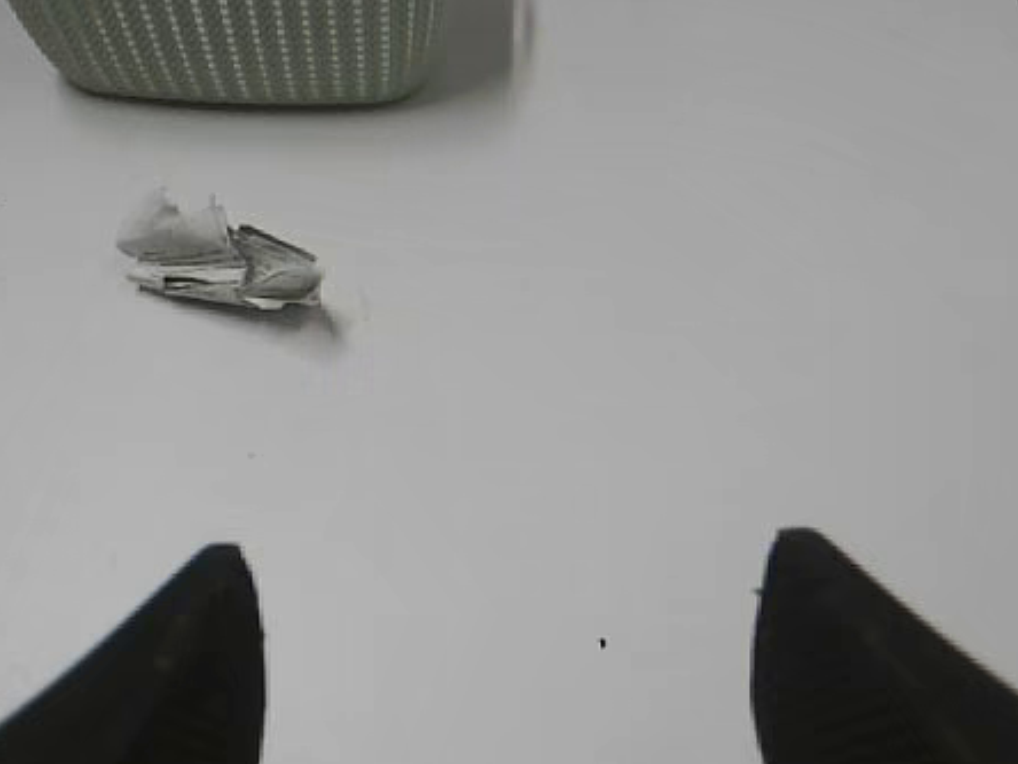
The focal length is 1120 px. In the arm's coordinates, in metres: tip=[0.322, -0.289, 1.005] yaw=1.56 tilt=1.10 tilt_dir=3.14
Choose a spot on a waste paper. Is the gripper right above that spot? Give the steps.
Waste paper: pixel (216, 260)
Going straight down, the gripper lands: below the image
Gap right in the image ≈ -0.114 m
Gap up in the image ≈ 0.260 m
Image right, in the arm's axes = (cos(yaw), sin(yaw)) = (cos(1.56), sin(1.56)) = (0.011, 1.000)
Image up, in the arm's axes = (-sin(yaw), cos(yaw)) = (-1.000, 0.011)
Move = gap right × image right + gap up × image up = -0.114 × (0.011, 1.000) + 0.260 × (-1.000, 0.011) = (-0.261, -0.111) m
New position = tip + move = (0.322, -0.289) + (-0.261, -0.111) = (0.061, -0.400) m
Length of the move = √((-0.261)² + (-0.111)²) = 0.284 m
Lined up (within 0.02 m)? 0.284 ≥ 0.02, so no
